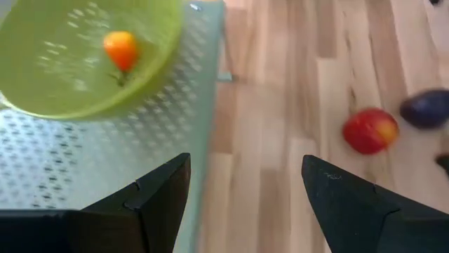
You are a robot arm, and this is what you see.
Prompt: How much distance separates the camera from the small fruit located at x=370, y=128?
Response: 282 mm.

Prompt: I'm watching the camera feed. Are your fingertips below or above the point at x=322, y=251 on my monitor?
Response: Above.

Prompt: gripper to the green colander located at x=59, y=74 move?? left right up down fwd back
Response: Left: 161 mm, up: 32 mm, forward: 111 mm.

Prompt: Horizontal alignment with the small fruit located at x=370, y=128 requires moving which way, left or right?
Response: Right.

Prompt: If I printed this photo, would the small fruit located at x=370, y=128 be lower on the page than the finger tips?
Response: No.

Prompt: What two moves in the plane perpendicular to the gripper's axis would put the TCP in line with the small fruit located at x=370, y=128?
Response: Right: 169 mm, down: 42 mm.

